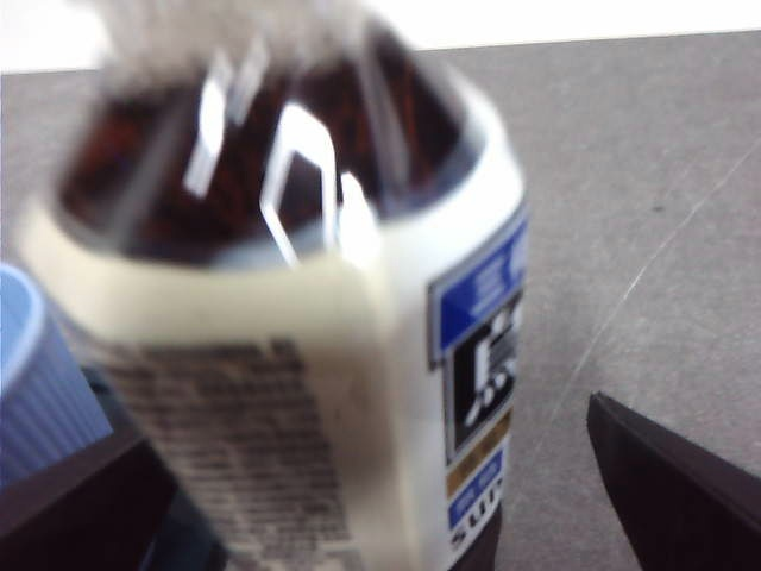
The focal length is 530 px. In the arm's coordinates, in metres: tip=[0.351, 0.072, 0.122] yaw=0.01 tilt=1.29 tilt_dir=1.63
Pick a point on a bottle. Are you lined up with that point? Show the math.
Bottle: at (299, 299)
Spot straight below the gripper: (394, 412)
Gap right in the image: about -0.002 m
Gap up in the image: about -0.031 m, after correcting for the viewing angle (in raw pixels, the point is above the landing spot)
Image right, in the arm's axes = (cos(yaw), sin(yaw)) = (cos(0.01), sin(0.01)) = (1.000, 0.010)
Image up, in the arm's axes = (-sin(yaw), cos(yaw)) = (-0.010, 1.000)
Move = gap right * image right + gap up * image up = -0.002 * (1.000, 0.010) + (-0.031) * (-0.010, 1.000) = (-0.002, -0.031) m
New position = tip + move = (0.351, 0.072) + (-0.002, -0.031) = (0.349, 0.041) m
Length of the move = sqrt((-0.002)^2 + (-0.031)^2) = 0.031 m
Lined up (within 0.02 m)? 0.031 >= 0.02, so no
